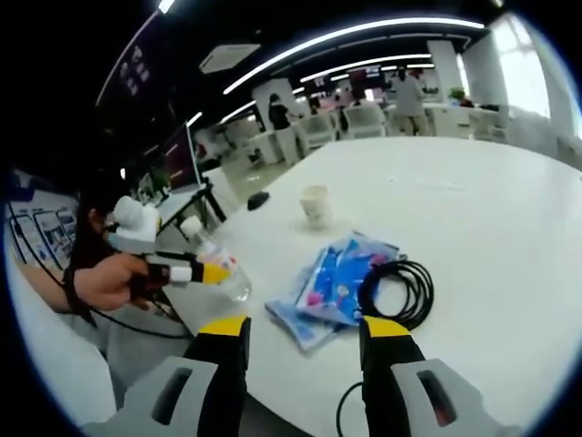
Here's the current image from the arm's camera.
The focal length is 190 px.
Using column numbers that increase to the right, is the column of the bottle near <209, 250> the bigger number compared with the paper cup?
no
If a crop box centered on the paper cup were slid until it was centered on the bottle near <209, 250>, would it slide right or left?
left
